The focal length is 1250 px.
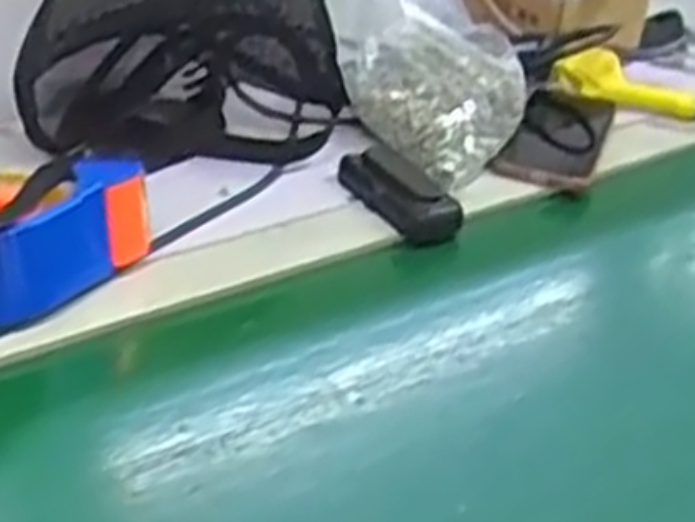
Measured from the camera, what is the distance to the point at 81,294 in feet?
2.579

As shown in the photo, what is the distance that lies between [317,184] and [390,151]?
68 millimetres

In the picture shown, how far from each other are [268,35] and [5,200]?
31.2 cm

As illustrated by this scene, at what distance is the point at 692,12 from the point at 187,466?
3.278ft

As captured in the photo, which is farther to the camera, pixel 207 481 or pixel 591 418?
pixel 591 418

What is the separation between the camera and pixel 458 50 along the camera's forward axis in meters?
1.032

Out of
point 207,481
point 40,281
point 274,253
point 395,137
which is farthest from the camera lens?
point 395,137

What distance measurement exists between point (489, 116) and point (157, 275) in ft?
1.017

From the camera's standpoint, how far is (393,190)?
0.905m

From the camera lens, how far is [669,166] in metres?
1.060

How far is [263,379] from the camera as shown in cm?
74.2

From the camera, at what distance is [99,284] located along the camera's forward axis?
0.789m

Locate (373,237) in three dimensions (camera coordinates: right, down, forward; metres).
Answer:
(0.019, -0.017, 0.891)

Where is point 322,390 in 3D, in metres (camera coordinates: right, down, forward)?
(-0.014, 0.075, 0.732)

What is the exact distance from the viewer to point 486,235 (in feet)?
3.108

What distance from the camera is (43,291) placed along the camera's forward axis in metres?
0.767

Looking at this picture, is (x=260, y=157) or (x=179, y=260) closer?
(x=179, y=260)

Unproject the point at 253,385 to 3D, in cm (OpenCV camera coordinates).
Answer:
(-5.5, 7.3, 73.4)

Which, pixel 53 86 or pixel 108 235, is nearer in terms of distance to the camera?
pixel 108 235

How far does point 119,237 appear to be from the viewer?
0.786 meters

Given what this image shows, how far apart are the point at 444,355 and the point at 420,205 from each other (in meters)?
0.153

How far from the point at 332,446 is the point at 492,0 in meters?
0.603

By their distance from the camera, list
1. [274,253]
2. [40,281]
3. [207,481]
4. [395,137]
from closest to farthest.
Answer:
[207,481], [40,281], [274,253], [395,137]
